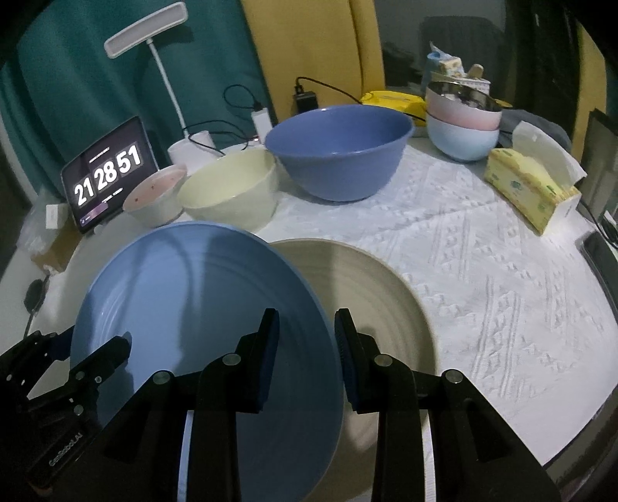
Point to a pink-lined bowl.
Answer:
[155, 196]

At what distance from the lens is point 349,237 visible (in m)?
0.232

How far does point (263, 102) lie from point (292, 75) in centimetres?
9.5

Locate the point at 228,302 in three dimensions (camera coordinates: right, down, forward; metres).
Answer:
(-0.048, 0.031, 0.137)

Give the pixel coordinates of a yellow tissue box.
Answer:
(529, 185)

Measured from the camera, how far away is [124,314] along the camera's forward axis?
0.131m

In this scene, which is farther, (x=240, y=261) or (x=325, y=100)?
(x=325, y=100)

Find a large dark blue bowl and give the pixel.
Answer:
[340,150]

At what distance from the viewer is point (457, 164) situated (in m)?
0.280

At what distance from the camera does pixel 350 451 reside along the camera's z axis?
10.4 centimetres

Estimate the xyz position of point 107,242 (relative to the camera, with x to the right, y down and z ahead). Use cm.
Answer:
(-37.4, -1.7, 33.2)

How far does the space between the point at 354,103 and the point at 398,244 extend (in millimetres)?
350

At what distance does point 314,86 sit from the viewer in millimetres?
370

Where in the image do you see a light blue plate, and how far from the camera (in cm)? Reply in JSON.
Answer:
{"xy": [185, 290], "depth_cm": 14.3}

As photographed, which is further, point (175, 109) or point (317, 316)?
point (175, 109)

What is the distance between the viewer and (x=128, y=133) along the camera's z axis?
1.145ft

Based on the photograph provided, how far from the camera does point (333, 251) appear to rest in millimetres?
183

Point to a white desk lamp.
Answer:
[147,29]

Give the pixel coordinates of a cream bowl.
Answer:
(232, 189)

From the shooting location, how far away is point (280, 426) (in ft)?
0.306

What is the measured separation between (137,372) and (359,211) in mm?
254

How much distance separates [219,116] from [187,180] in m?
0.244

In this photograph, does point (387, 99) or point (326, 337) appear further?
point (387, 99)
